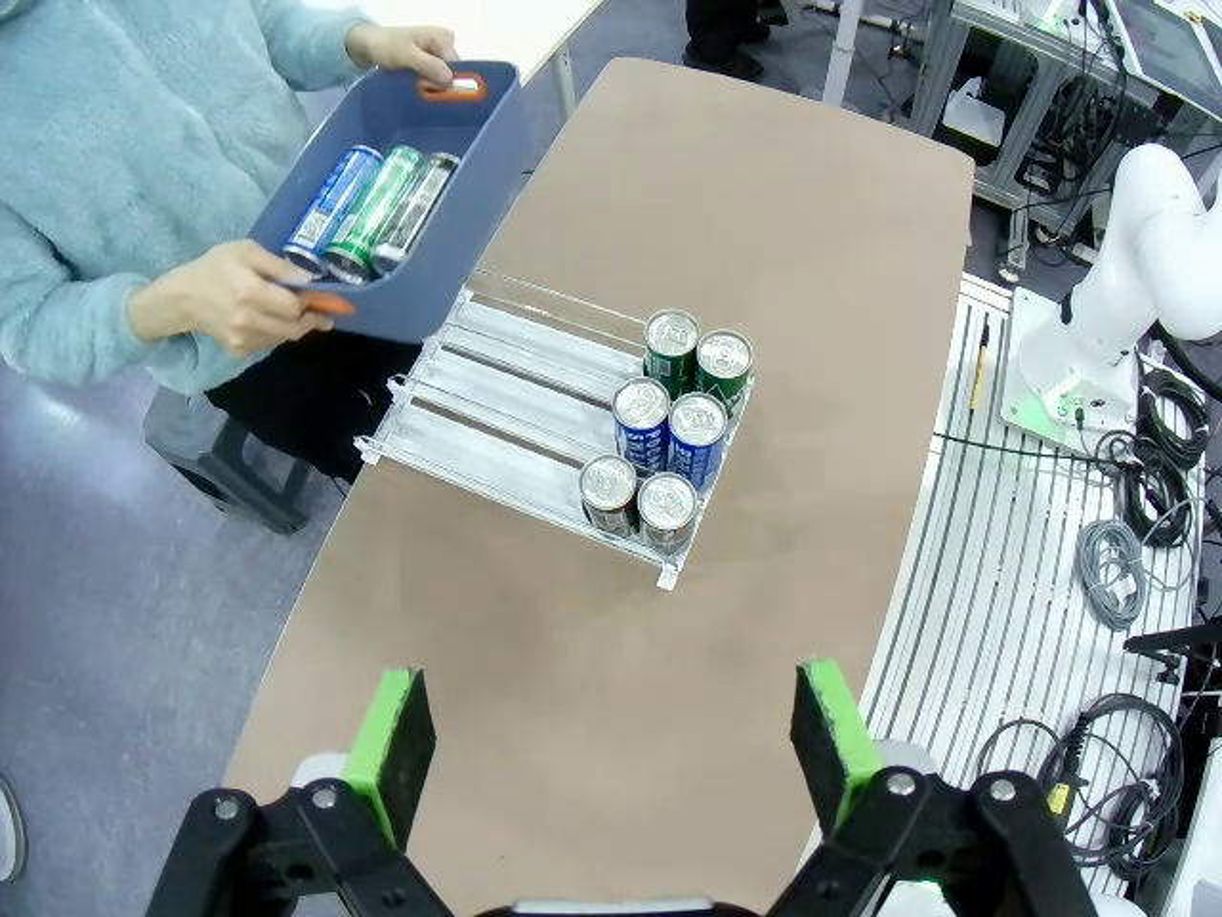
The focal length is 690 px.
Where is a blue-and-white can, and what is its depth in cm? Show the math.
Position in the image: (642, 402)
Opposite edges: (617, 425), (667, 425)
Span in the image = 667 - 617 = 50 px
Physical span ≈ 4.3 cm
Distance from the camera = focal length × physical span / span in the image = 690 × 4.3 / 50 = 59.3 cm
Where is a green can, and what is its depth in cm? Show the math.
Position in the image: (673, 333)
Opposite edges: (646, 355), (695, 355)
Span in the image = 695 - 646 = 49 px
Physical span ≈ 4.6 cm
Distance from the camera = focal length × physical span / span in the image = 690 × 4.6 / 49 = 64.8 cm
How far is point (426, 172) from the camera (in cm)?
58.8
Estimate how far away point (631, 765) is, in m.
0.631
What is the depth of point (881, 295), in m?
0.797
